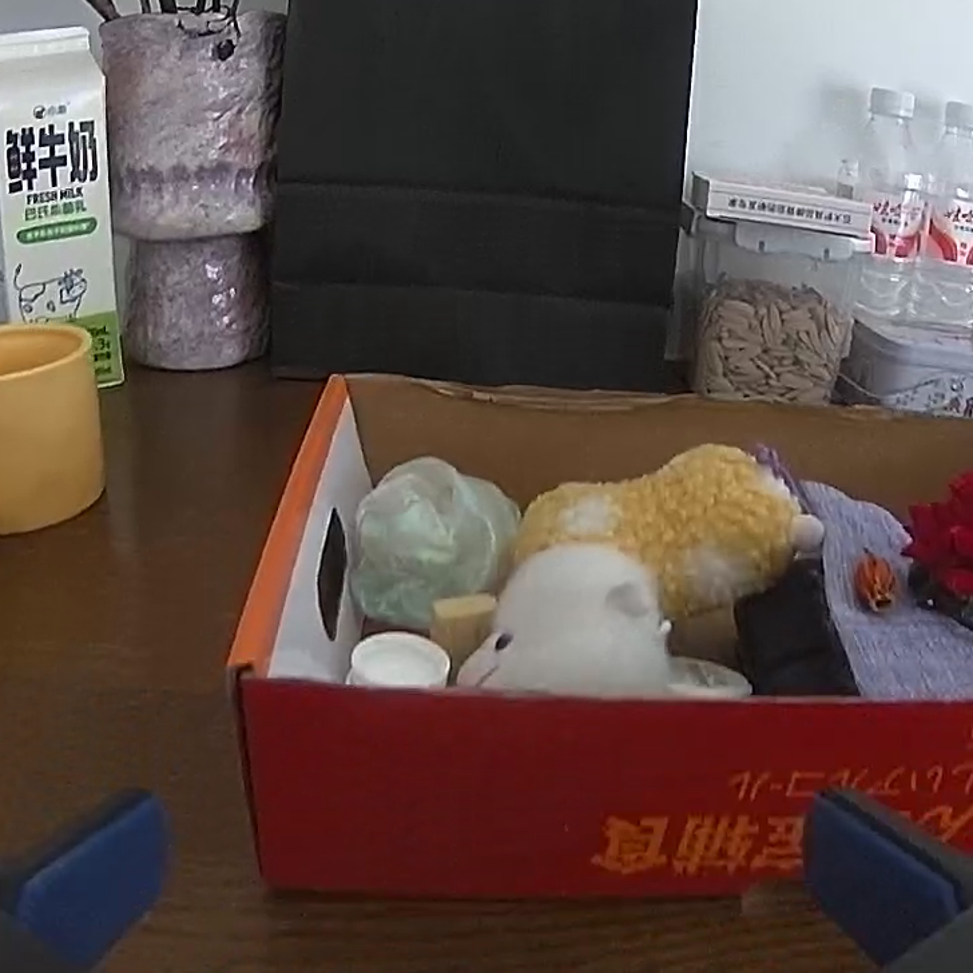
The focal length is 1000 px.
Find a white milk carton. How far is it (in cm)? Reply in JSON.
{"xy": [47, 207], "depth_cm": 53.8}
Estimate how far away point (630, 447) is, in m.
0.432
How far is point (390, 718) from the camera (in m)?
0.219
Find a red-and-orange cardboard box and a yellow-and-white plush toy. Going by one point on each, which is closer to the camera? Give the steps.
Red-and-orange cardboard box: pixel (762, 795), depth ≈ 23.4 cm
Yellow-and-white plush toy: pixel (668, 528), depth ≈ 32.5 cm
Compare the depths: 23.4 < 32.5
Answer: red-and-orange cardboard box
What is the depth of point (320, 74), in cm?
55.9
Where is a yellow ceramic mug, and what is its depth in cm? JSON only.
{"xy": [7, 435], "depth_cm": 40.0}
